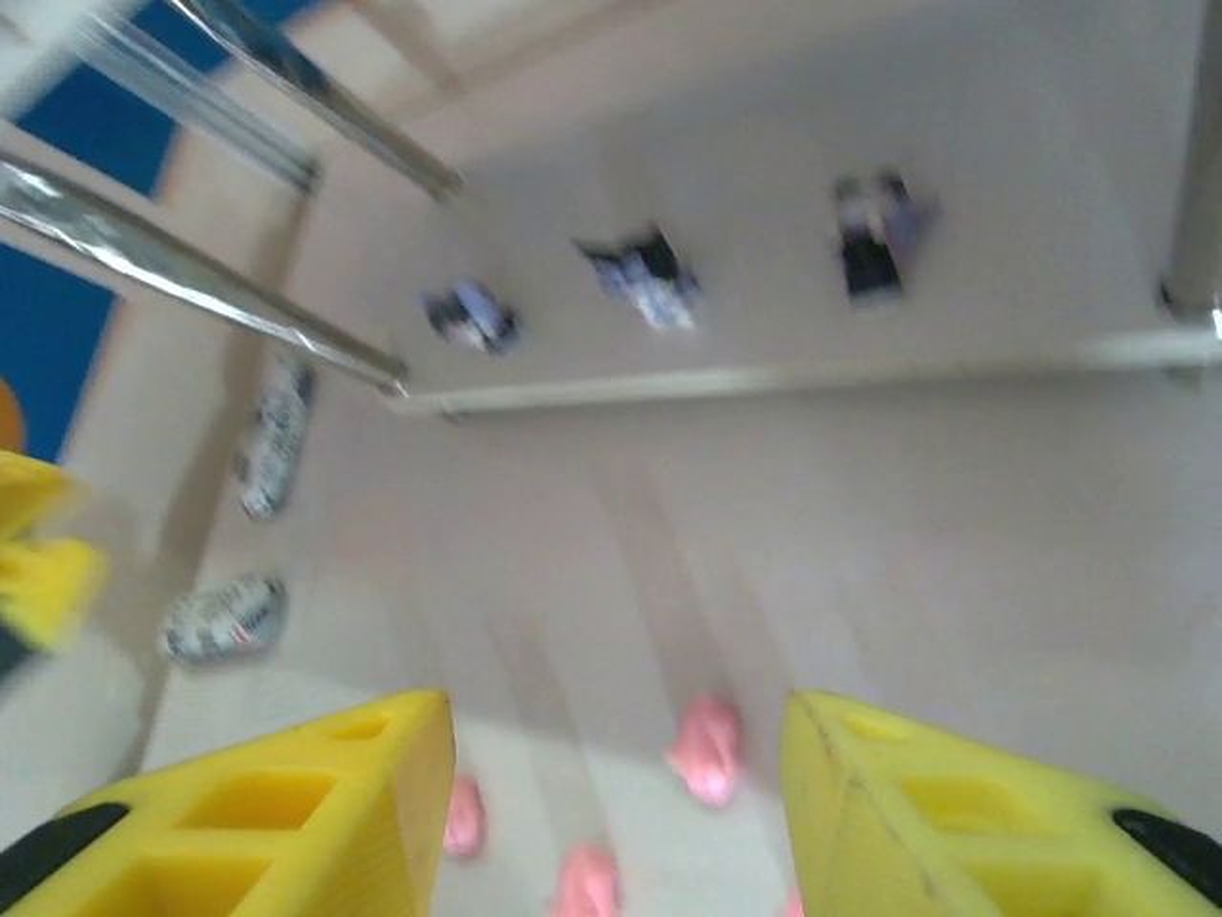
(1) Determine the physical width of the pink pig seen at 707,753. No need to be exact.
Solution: It's about 3cm across.
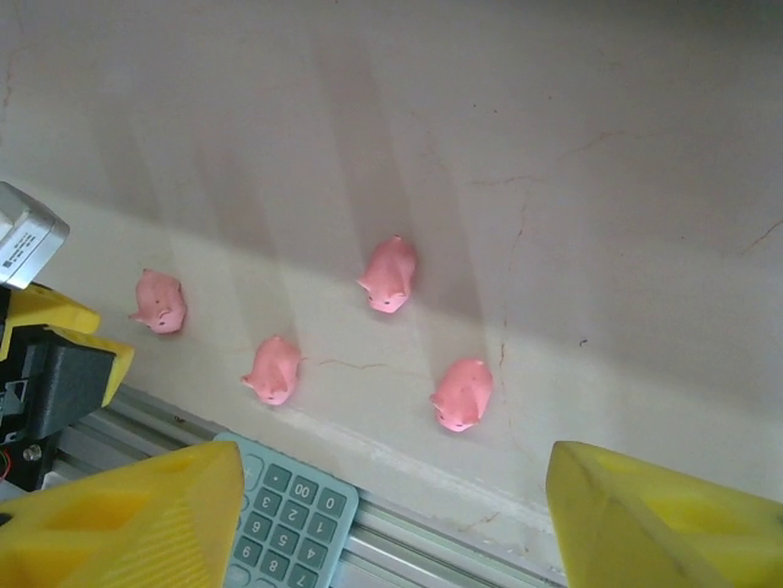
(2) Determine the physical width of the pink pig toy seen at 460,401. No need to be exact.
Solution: It's about 3cm across.
